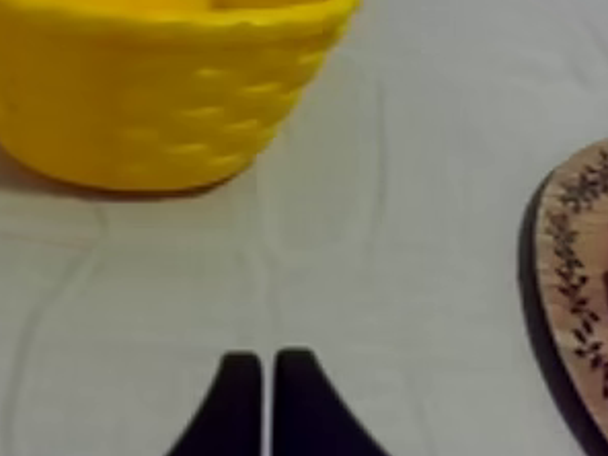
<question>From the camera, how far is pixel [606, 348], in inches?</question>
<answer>15.0in.</answer>
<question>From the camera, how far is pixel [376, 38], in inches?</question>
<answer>21.2in.</answer>
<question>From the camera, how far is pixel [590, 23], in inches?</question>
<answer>25.7in.</answer>
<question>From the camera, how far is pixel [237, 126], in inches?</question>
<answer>14.0in.</answer>
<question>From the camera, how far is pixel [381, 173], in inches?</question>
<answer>17.4in.</answer>
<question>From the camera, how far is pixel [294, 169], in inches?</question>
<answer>16.8in.</answer>
